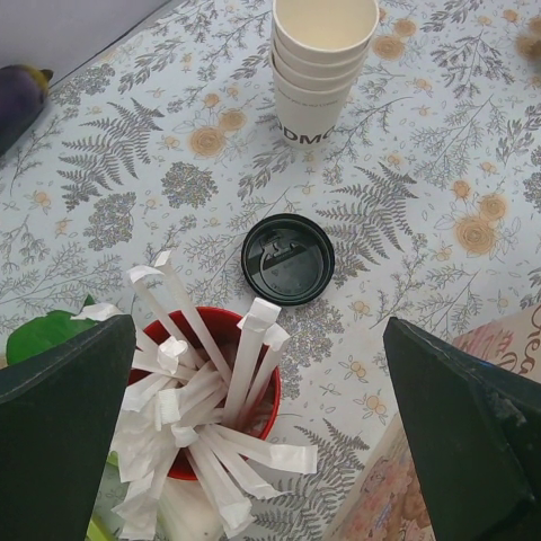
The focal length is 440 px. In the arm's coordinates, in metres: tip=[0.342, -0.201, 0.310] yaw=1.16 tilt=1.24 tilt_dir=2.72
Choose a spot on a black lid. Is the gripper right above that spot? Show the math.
Black lid: pixel (289, 262)
Going straight down, the gripper lands at: (256, 379)
Gap right in the image: about 0.033 m
Gap up in the image: about 0.132 m
Image right, in the arm's axes = (cos(yaw), sin(yaw)) = (cos(1.16), sin(1.16)) = (0.399, 0.917)
Image up, in the arm's axes = (-sin(yaw), cos(yaw)) = (-0.917, 0.399)
Move = gap right * image right + gap up * image up = 0.033 * (0.399, 0.917) + 0.132 * (-0.917, 0.399) = (-0.108, 0.083) m
Goal = tip + move = (0.342, -0.201) + (-0.108, 0.083) = (0.234, -0.118) m
Distance to move = sqrt((-0.108)^2 + 0.083^2) = 0.136 m
Lined up (within 0.02 m)? 0.136 >= 0.02, so no
